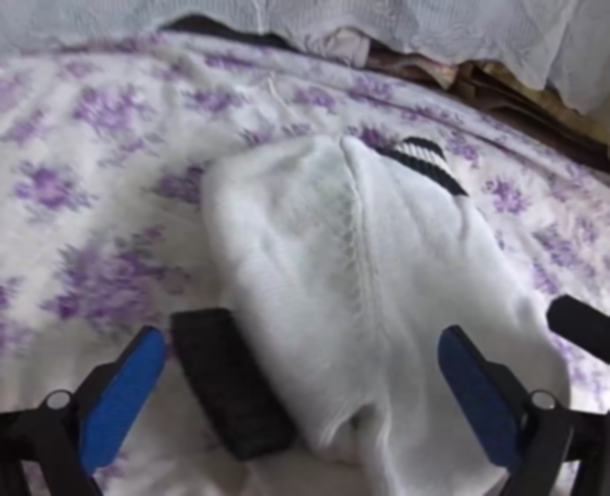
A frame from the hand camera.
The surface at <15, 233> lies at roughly 141 mm from the camera.
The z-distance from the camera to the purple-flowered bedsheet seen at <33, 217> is 153 mm.
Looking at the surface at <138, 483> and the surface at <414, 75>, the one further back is the surface at <414, 75>.
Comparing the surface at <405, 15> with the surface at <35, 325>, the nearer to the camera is the surface at <35, 325>.
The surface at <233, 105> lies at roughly 268 mm from the camera.
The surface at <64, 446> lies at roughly 48 mm from the camera.
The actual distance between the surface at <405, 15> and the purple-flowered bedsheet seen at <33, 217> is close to 466 mm.
